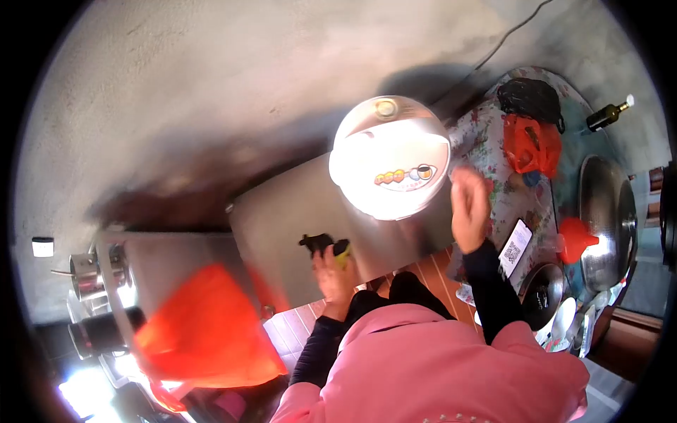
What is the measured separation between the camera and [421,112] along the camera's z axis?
31.6 cm

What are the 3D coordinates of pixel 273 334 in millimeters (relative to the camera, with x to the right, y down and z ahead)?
(-491, 779, 1206)

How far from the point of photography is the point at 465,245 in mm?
283

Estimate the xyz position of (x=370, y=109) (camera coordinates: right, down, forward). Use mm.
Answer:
(35, -169, 312)

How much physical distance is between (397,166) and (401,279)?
72.7 centimetres

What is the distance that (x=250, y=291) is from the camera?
1.598 feet

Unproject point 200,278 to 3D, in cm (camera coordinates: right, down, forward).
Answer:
(-34.2, 14.4, 40.1)

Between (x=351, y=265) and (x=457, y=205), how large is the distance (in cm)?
27.2

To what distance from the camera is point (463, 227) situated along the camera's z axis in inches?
10.64

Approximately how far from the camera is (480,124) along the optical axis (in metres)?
0.55

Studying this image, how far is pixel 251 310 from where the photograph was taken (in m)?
0.46

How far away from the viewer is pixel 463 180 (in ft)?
0.83

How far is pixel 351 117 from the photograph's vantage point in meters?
0.32

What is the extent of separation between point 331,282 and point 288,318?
1.04 meters

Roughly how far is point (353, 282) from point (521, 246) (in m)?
0.47

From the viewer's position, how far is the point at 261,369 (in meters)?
0.37
